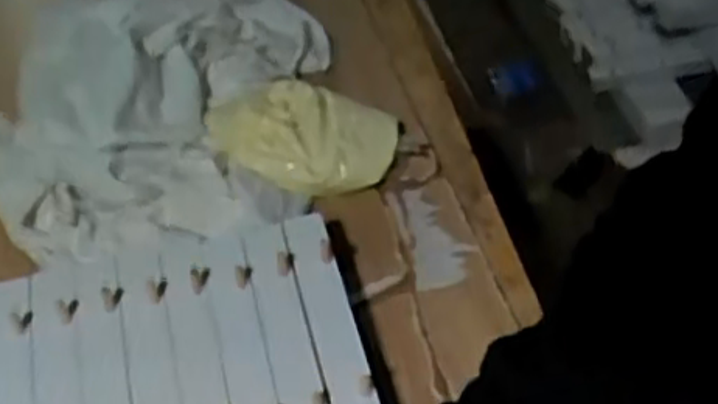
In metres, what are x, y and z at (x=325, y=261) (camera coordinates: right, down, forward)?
(-0.021, 0.038, 0.586)

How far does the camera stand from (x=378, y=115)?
66.9 centimetres

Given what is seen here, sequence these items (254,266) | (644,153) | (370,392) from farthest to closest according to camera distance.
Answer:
(644,153), (254,266), (370,392)

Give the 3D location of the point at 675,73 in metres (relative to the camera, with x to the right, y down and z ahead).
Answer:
(0.607, -0.246, 1.729)

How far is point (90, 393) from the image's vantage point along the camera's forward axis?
0.526 m

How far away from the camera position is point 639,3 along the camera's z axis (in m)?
1.631

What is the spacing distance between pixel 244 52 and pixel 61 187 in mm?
182

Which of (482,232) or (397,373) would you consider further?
(482,232)

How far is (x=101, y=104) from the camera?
2.203 feet

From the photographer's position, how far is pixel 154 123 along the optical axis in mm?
681

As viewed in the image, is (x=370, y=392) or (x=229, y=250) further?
(x=229, y=250)

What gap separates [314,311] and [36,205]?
0.208 m

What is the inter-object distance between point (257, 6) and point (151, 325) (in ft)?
1.060

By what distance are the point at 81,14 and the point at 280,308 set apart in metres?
0.345

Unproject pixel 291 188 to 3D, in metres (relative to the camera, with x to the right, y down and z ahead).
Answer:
(-0.048, -0.010, 0.660)

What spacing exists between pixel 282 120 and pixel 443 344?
0.204 meters

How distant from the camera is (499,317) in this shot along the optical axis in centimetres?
60.5

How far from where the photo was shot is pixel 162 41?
737mm

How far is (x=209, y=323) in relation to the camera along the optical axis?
552 millimetres

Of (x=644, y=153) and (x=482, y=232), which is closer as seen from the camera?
(x=482, y=232)

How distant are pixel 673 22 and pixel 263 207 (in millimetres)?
1249

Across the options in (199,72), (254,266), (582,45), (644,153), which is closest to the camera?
(254,266)

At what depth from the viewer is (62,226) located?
2.085 feet
